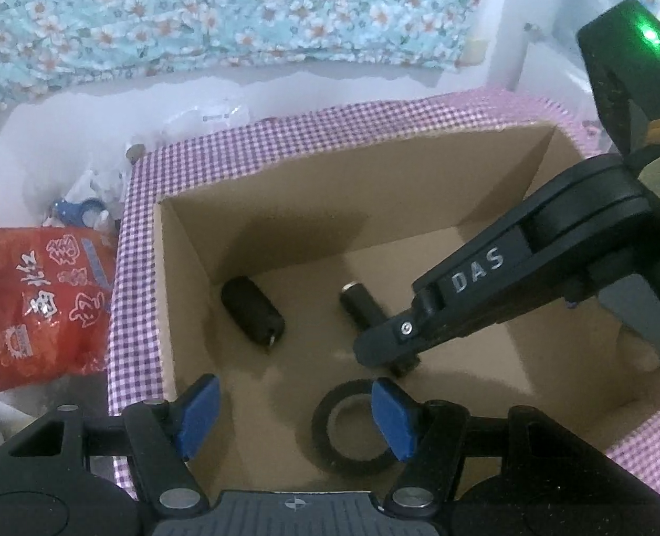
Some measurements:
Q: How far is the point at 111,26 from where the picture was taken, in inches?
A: ~22.3 in
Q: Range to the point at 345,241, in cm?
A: ~31.3 cm
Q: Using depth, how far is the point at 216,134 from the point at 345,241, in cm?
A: ~21.3 cm
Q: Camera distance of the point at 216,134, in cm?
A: ~41.1 cm
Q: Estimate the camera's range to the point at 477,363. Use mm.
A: ~275 mm
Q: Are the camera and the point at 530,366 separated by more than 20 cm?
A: Yep
